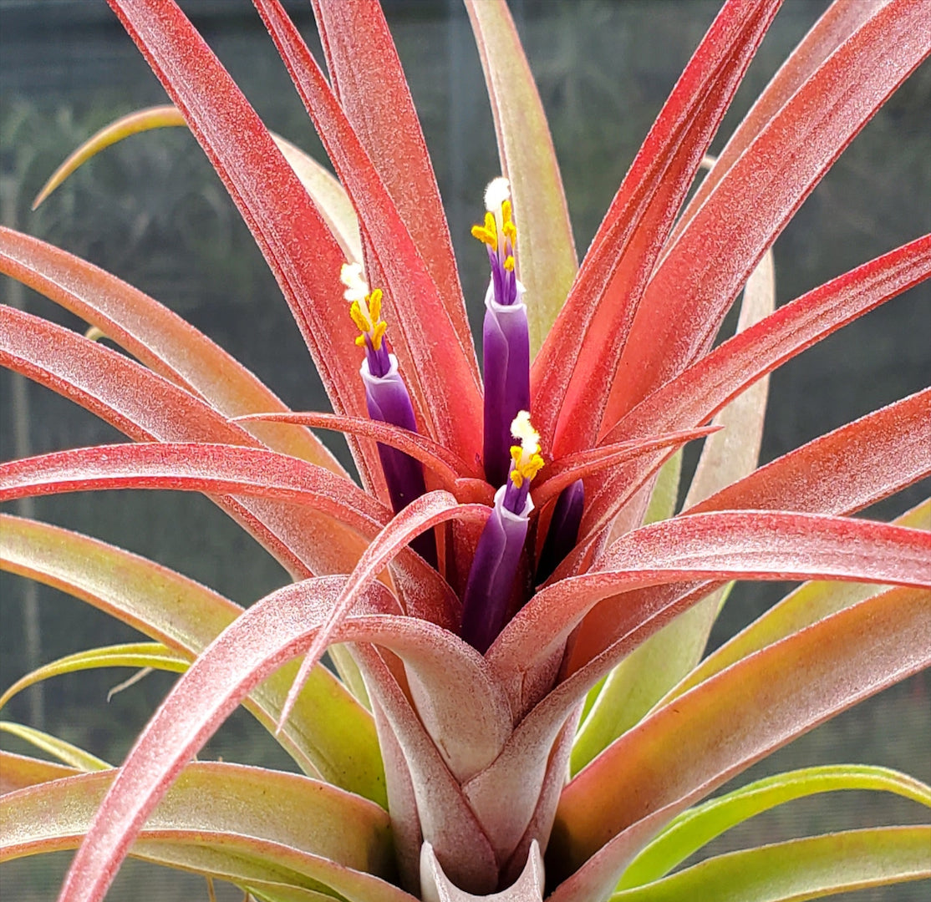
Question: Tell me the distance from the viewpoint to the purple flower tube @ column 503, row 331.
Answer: Somewhere near 19.7 cm.

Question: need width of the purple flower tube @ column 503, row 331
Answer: Probably around 0.6 cm.

